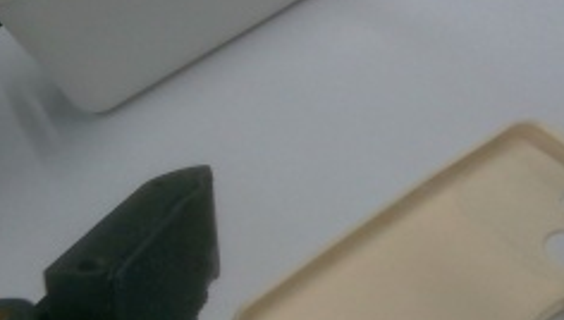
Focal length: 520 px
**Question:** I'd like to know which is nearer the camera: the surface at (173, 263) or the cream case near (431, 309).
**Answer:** surface at (173, 263)

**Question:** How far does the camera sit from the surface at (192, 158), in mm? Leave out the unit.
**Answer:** 310

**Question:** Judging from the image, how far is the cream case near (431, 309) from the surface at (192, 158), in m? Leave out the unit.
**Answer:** 0.167

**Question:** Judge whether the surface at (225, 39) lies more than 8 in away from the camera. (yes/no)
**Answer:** yes

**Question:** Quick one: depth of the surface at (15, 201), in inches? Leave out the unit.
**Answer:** 13.1

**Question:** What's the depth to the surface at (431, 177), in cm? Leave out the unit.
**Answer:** 23.2

